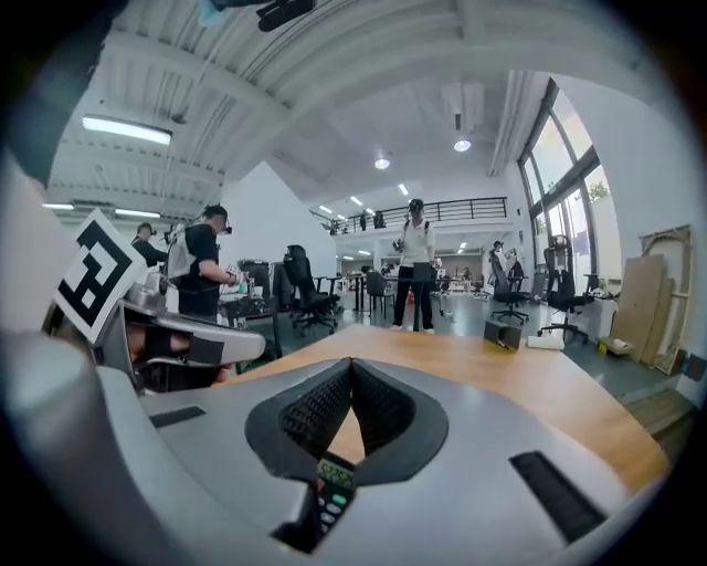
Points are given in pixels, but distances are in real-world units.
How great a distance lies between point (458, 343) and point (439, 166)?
6.847m

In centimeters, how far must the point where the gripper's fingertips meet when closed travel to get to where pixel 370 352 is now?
55.4

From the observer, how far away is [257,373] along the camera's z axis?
1.387ft

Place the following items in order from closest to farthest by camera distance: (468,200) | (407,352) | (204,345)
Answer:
(204,345) < (407,352) < (468,200)

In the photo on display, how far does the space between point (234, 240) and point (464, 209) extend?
6.789 meters

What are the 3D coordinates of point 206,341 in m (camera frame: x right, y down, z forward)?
(-0.113, 0.048, 0.097)

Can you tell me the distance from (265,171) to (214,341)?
164.26 inches

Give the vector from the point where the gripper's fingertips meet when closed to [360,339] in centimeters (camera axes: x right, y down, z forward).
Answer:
(3.4, 23.4, 63.1)

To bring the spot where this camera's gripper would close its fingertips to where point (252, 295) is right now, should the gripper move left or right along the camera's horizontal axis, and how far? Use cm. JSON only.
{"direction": "left", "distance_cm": 99.4}

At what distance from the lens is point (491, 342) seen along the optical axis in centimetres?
58.1

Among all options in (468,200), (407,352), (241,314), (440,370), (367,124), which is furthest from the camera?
(468,200)

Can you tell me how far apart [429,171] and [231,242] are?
6670mm

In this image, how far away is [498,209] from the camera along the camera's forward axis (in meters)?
4.425

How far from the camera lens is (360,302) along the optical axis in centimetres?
375.3

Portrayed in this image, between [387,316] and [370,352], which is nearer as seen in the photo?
[370,352]

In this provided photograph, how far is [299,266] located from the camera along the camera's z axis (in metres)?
1.940

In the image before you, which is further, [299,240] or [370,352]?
[299,240]

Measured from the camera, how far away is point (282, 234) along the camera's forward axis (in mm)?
3525

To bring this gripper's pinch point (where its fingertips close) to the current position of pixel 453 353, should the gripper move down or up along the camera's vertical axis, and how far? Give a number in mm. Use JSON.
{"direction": "down", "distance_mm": 233}

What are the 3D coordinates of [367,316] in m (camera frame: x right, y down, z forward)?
(0.232, 0.726, 3.030)

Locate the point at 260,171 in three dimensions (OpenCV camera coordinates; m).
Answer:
(-1.985, -2.219, 2.869)

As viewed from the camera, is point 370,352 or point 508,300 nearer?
point 370,352

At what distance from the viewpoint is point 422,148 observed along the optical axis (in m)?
4.824

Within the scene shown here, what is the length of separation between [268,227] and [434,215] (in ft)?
18.978

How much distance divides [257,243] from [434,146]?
634.4 cm

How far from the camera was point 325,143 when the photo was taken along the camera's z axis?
14.974 ft

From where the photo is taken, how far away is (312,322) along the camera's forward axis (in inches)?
89.43
